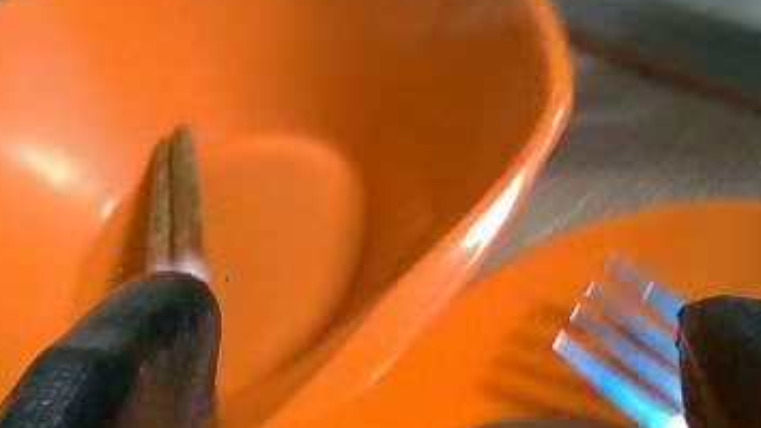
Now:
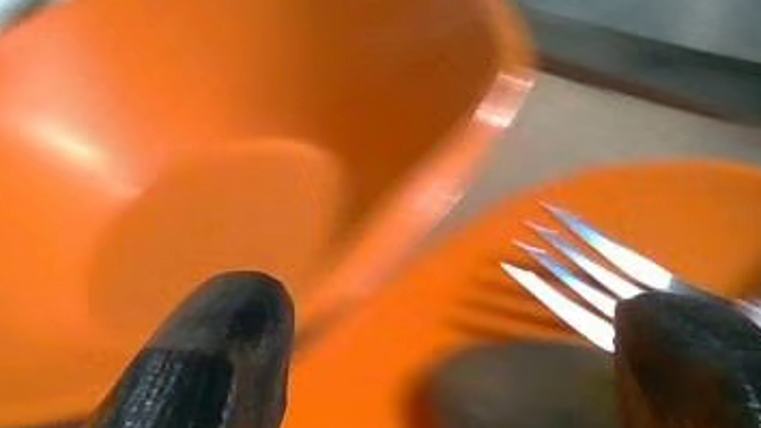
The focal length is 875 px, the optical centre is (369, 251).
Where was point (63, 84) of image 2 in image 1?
[45, 73]
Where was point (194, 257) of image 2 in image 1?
hidden
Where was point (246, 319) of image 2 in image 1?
on the gripper
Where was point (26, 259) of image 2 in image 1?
[3, 280]
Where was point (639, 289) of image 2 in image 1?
hidden
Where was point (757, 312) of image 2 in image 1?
out of view
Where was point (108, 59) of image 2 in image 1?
[95, 42]
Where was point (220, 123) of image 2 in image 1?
[223, 114]
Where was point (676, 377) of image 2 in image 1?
on the gripper
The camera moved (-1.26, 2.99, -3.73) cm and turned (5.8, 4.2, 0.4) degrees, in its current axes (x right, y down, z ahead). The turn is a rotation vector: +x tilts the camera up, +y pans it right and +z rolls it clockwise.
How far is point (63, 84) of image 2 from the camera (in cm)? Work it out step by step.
Same point in image 1: (45, 73)
Lens distortion: small
Without the rotation = (45, 73) rotated by (-5.8, -4.2, -0.4) degrees = (-25, 162)
Disparity in x = -25 - 63 = -88 px
Pixels from centre = -25 - 369 = -394 px
Depth = (focal length * move right - pixels from centre * move ahead) / disparity = (875 * (-1.26) - (-394) * (-3.73)) / (-88) = (-1102.5 - 1469.62) / (-88) = -2572.12 / (-88) = 29.2 cm
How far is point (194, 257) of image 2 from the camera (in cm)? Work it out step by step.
Same point in image 1: hidden, so can't triangulate
Depth: about 26.5 cm
